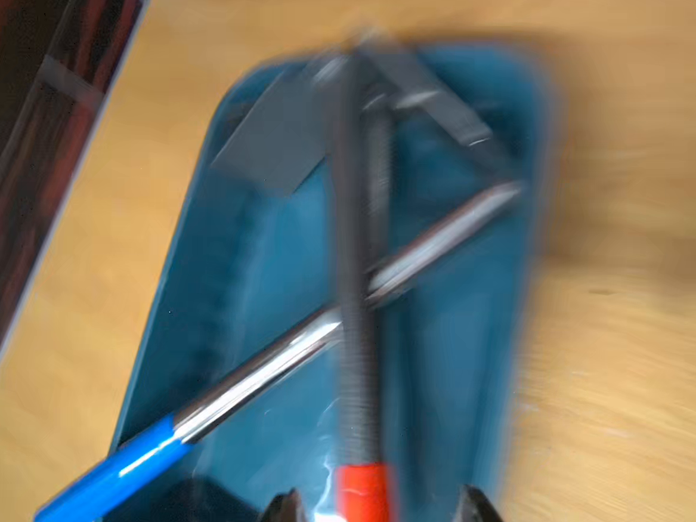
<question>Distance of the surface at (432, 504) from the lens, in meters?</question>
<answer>0.247 meters.</answer>
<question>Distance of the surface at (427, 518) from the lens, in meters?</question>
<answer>0.246 meters.</answer>
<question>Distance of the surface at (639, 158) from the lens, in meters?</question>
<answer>0.253 meters.</answer>
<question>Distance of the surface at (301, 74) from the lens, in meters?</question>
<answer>0.288 meters.</answer>
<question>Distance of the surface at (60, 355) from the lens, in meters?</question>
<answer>0.449 meters.</answer>
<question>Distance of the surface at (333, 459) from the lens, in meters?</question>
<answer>0.279 meters.</answer>
